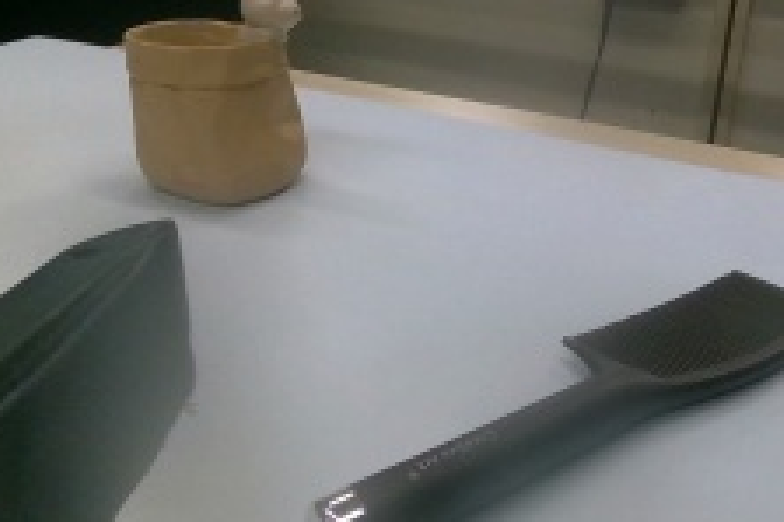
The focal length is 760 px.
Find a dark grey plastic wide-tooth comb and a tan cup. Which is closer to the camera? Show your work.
Dark grey plastic wide-tooth comb: at (726, 334), depth ~ 28.1 cm
Tan cup: at (218, 117), depth ~ 35.7 cm
Compare the depths: 28.1 < 35.7
Closer: dark grey plastic wide-tooth comb
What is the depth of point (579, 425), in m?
0.221
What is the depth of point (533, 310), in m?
0.298
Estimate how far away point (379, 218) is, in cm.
36.6
